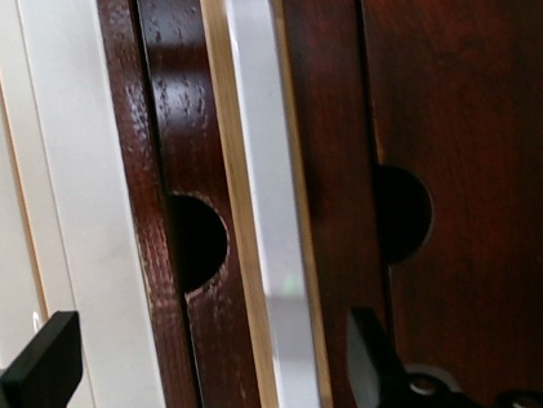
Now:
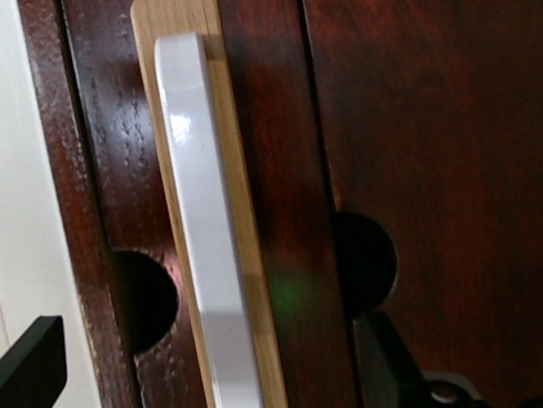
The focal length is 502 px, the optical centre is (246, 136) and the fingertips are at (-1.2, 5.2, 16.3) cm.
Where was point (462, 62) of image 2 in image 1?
[501, 29]
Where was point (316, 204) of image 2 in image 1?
[360, 158]
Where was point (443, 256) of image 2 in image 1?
[474, 209]
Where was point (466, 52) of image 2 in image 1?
[506, 19]
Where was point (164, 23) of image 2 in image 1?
out of view
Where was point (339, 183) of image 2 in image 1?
[383, 138]
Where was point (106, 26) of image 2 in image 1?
out of view
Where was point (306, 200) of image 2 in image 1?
[351, 154]
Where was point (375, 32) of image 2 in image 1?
out of view
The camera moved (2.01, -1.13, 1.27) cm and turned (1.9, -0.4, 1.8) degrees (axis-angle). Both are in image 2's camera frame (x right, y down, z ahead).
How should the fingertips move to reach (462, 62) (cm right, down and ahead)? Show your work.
Match in image 1: (501, 29)
Lens distortion: small
With the camera's turn undone = (501, 29) rotated by (-1.9, 0.4, -1.8) degrees = (500, 38)
Shift in x = 500 - 462 = 38 px
Pixels from centre = 500 - 246 = 254 px
Depth = (focal length * move right - pixels from centre * move ahead) / shift = (502 * 2.01 - 254 * 1.27) / 38 = (1009.02 - 322.58) / 38 = 686.44 / 38 = 18.1 cm
Right of the camera = (x - centre x) * depth / focal length = (462 - 246) * 18.1 / 502 = 7.8 cm
Down from the camera = (y - centre y) * depth / focal length = (62 - 136) * 18.1 / 502 = -2.7 cm
From the fingertips = (right, down, depth) - fingertips = (7.8, -2.7, 18.1) - (-1.2, 5.2, 16.3) = (9.0, -7.9, 1.8) cm
Between the fingers? no
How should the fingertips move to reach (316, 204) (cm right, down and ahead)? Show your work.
Match in image 1: (360, 158)
Lens distortion: small
With the camera's turn undone = (360, 158) rotated by (-1.9, 0.4, -1.8) degrees = (365, 171)
Shift in x = 365 - 316 = 49 px
Pixels from centre = 365 - 246 = 119 px
Depth = (focal length * move right - pixels from centre * move ahead) / shift = (502 * 2.01 - 119 * 1.27) / 49 = (1009.02 - 151.13) / 49 = 857.89 / 49 = 17.5 cm
Right of the camera = (x - centre x) * depth / focal length = (316 - 246) * 17.5 / 502 = 2.4 cm
Down from the camera = (y - centre y) * depth / focal length = (204 - 136) * 17.5 / 502 = 2.4 cm
From the fingertips = (right, down, depth) - fingertips = (2.4, 2.4, 17.5) - (-1.2, 5.2, 16.3) = (3.6, -2.8, 1.2) cm
Between the fingers? no
